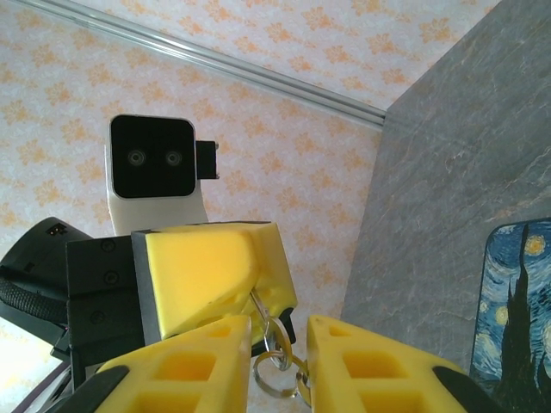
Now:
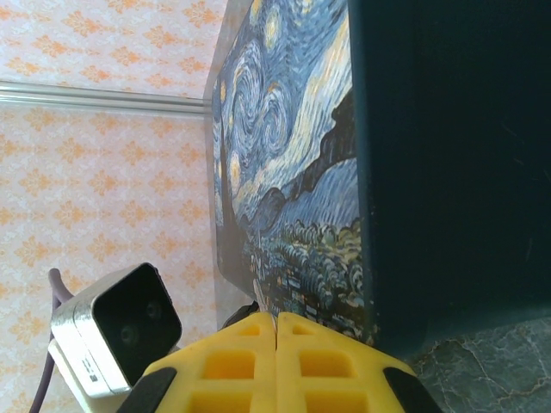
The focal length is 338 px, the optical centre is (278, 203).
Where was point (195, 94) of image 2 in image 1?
[378, 103]
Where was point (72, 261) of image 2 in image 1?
hidden
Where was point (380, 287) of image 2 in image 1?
moved
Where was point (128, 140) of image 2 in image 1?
[303, 131]
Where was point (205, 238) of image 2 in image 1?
[343, 245]
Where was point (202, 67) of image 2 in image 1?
[403, 81]
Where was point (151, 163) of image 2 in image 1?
[317, 157]
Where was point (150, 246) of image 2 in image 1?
[292, 234]
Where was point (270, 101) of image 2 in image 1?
out of view
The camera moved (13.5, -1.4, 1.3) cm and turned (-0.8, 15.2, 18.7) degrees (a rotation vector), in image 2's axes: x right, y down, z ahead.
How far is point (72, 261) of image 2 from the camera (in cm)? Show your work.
Match in image 1: hidden, so can't triangulate
Estimated depth ~ 68.0 cm
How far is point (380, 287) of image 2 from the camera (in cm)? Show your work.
Match in image 1: it moved, so can't triangulate
Estimated depth ~ 7.3 cm
